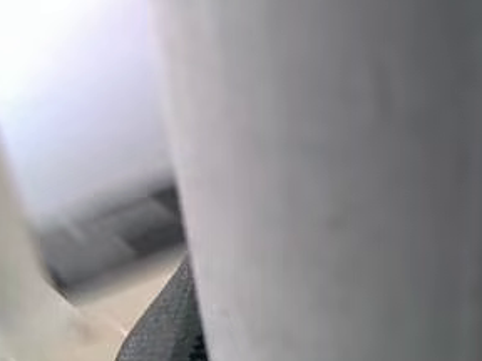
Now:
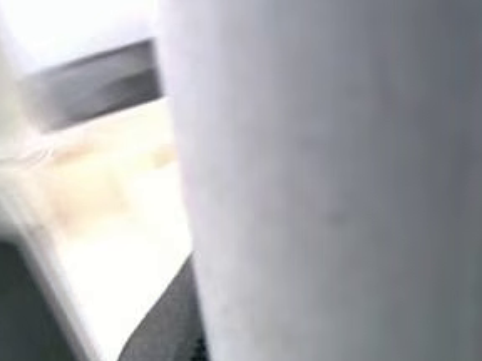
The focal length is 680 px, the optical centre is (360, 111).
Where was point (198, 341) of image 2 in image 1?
on the gripper
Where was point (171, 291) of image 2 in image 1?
on the gripper
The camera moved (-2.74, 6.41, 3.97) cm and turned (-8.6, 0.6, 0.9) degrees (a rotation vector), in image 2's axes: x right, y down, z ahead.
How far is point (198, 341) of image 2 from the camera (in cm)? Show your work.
Match in image 1: it moves with the camera, so can't triangulate
Depth by eye ≈ 6.7 cm
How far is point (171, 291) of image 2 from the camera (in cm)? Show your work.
Match in image 1: it moves with the camera, so can't triangulate
Depth by eye ≈ 7.3 cm
